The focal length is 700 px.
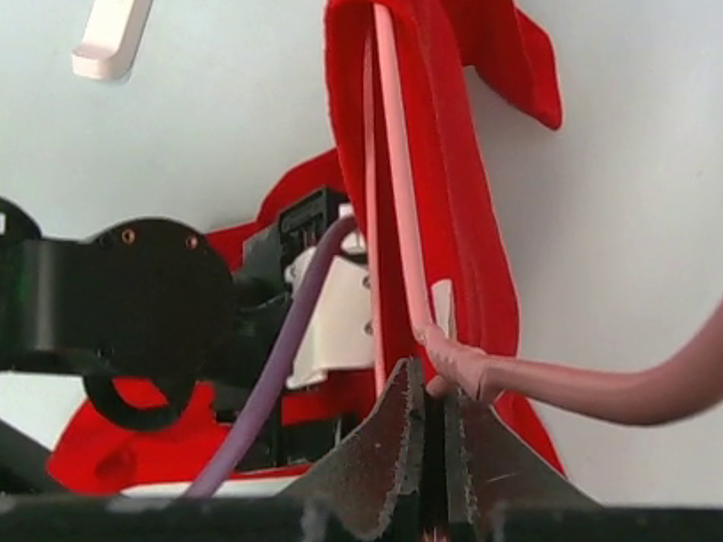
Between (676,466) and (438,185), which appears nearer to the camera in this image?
(438,185)

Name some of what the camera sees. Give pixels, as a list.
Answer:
- hanger [403, 185]

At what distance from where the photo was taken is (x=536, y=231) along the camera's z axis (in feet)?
1.497

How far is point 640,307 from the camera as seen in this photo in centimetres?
43.6

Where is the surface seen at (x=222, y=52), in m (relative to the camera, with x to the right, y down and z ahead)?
(-0.098, -0.157, 0.518)

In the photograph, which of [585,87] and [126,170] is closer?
[585,87]

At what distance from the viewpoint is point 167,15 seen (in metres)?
0.530

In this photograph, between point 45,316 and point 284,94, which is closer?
point 45,316

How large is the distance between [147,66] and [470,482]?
50.8 centimetres

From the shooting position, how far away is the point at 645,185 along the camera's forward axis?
0.445 m

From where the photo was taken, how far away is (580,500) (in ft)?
0.241

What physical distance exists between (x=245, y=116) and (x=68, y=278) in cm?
29.2

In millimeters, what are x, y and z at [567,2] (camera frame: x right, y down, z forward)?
(143, -186, 472)

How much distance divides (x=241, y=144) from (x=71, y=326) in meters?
0.288

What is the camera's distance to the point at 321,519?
37mm

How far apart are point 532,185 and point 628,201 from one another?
65 mm

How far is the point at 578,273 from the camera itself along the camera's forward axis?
447mm

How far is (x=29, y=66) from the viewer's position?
21.53 inches
